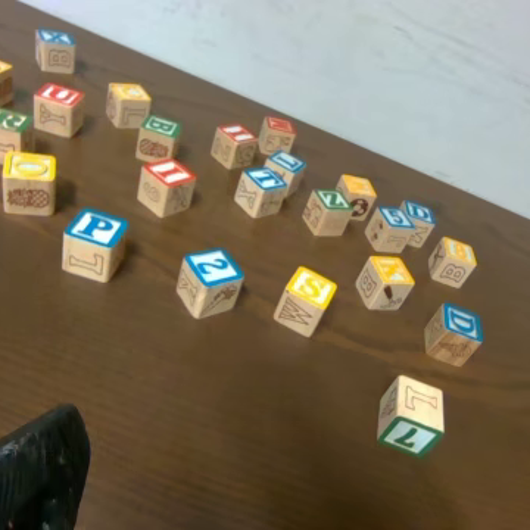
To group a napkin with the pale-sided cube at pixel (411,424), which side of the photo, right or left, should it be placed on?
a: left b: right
b
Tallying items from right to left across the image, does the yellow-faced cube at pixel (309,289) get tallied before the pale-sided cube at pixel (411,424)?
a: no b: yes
a
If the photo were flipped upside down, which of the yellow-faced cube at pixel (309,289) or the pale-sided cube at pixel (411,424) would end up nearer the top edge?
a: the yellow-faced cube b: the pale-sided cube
b
